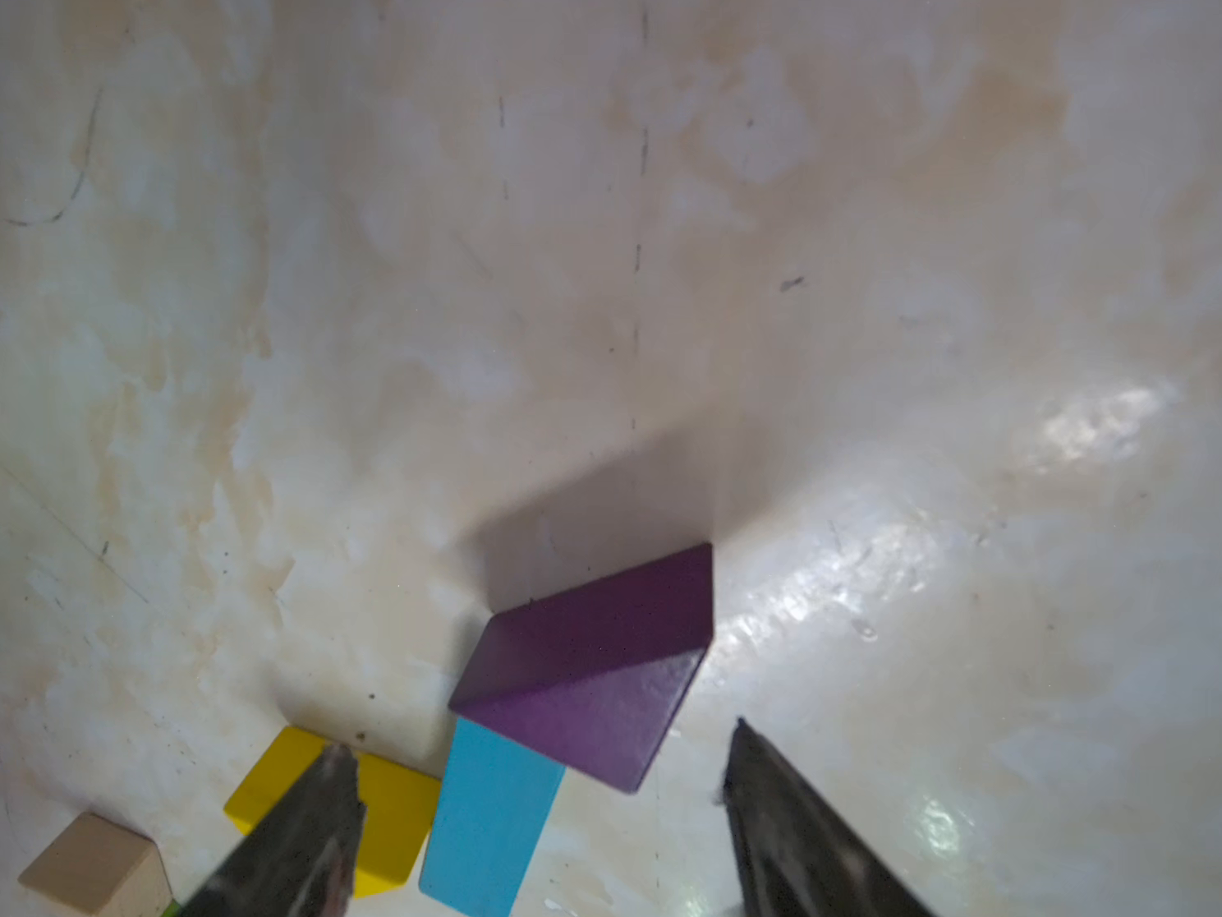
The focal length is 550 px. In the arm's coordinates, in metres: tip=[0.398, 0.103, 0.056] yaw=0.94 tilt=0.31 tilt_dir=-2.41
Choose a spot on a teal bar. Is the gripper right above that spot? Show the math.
Teal bar: at (491, 821)
Where the gripper would land: (572, 706)
Gap right in the picture ≈ -0.027 m
Gap up in the picture ≈ -0.060 m
Picture right, in the arm's axes = (cos(yaw), sin(yaw)) = (cos(0.94), sin(0.94)) = (0.590, 0.808)
Picture up, in the arm's axes = (-sin(yaw), cos(yaw)) = (-0.808, 0.590)
Move = gap right × picture right + gap up × picture up = -0.027 × (0.590, 0.808) + (-0.060) × (-0.808, 0.590) = (0.033, -0.057) m
Goal = tip + move = (0.398, 0.103) + (0.033, -0.057) = (0.431, 0.046) m
Length of the move = √(0.033² + (-0.057)²) = 0.066 m
Lined up (within 0.02 m)? 0.066 ≥ 0.02, so no
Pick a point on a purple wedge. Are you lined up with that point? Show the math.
Purple wedge: at (583, 673)
Where the gripper would land: (572, 706)
Gap right in the picture ≈ 0.001 m
Gap up in the picture ≈ 0.007 m
Picture right, in the arm's axes = (cos(yaw), sin(yaw)) = (cos(0.94), sin(0.94)) = (0.590, 0.808)
Picture up, in the arm's axes = (-sin(yaw), cos(yaw)) = (-0.808, 0.590)
Move = gap right × picture right + gap up × picture up = 0.001 × (0.590, 0.808) + 0.007 × (-0.808, 0.590) = (-0.005, 0.005) m
Goal = tip + move = (0.398, 0.103) + (-0.005, 0.005) = (0.393, 0.108) m
Length of the move = √((-0.005)² + 0.005²) = 0.007 m
Lined up (within 0.02 m)? 0.007 < 0.02, so yes
